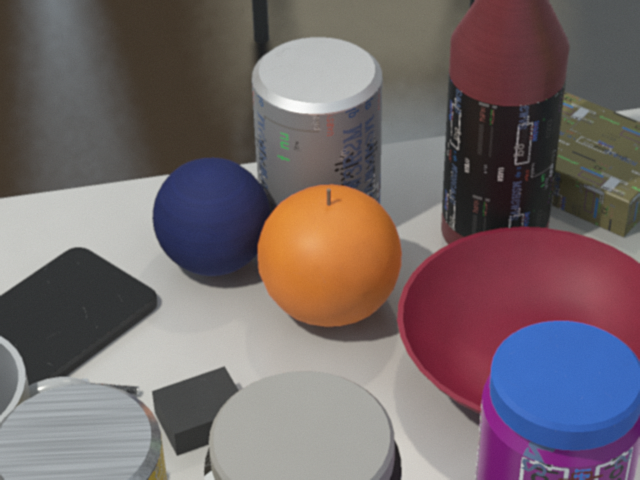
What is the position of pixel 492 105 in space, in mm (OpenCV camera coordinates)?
(93, -73, 780)

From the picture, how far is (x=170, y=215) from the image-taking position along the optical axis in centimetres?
81.1

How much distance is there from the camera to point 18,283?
2.743ft

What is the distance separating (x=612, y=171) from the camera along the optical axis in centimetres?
87.3

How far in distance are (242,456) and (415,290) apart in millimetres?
212

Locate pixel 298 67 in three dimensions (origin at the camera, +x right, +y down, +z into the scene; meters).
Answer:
(-0.012, -0.098, 0.818)

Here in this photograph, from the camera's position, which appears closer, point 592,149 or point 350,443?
point 350,443

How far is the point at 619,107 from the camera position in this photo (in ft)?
7.859

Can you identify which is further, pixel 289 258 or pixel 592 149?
pixel 592 149

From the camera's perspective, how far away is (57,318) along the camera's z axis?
0.813 meters

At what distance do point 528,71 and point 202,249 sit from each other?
0.205 m

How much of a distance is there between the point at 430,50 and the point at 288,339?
178.0 centimetres

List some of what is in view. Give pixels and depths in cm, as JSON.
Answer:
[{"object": "bowl", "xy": [509, 298], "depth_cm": 82.2}, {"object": "ball", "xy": [210, 216], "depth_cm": 80.3}]

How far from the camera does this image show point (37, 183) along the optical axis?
226.7 cm

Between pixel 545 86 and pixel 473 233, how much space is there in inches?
4.27

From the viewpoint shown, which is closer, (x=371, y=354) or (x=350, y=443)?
(x=350, y=443)

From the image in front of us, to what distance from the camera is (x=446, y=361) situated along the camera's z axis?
2.567 feet

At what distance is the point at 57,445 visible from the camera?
0.608 meters
